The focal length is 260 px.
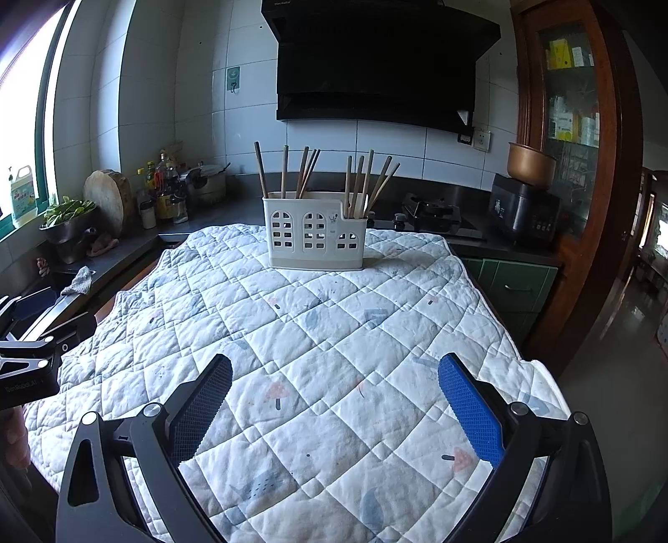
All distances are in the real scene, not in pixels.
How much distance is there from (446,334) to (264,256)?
1.361 ft

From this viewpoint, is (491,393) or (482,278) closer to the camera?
(491,393)

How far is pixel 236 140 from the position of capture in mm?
1101

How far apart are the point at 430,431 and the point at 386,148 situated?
118.9 centimetres

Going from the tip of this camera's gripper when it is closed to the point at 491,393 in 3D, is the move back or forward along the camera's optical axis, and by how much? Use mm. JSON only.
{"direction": "back", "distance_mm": 56}

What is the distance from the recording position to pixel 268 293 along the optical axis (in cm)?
44.6

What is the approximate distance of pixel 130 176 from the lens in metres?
0.81

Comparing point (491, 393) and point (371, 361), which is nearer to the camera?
point (491, 393)

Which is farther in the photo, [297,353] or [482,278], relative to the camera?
[482,278]

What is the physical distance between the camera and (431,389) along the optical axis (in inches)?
10.72

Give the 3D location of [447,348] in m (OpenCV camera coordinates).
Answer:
(0.162, 0.091, 0.331)

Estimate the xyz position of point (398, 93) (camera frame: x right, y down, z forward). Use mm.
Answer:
(288, -833, 871)

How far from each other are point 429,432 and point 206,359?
11.26 inches

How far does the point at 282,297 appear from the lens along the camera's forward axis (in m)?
0.43

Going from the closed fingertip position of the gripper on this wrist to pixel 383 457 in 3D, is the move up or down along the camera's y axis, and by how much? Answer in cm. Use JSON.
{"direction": "down", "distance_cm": 13.0}

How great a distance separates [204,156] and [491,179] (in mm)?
1540

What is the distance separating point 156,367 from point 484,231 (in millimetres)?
1087

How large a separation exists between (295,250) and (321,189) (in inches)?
31.38

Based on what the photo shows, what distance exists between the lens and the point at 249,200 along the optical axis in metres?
1.15

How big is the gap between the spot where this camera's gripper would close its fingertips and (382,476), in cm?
15.7

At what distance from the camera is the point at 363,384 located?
28.5 cm

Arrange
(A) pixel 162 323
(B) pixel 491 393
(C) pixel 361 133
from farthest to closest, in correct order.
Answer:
(C) pixel 361 133 > (A) pixel 162 323 > (B) pixel 491 393

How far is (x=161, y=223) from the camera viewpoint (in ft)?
2.97

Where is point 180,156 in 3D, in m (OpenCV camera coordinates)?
(-0.849, -0.711, 1.115)

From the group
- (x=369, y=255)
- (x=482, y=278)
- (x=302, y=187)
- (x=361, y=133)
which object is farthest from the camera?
(x=361, y=133)

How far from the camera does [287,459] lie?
0.655 ft

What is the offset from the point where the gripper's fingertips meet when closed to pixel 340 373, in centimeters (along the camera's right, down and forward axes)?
(0.7, 7.1, 16.9)
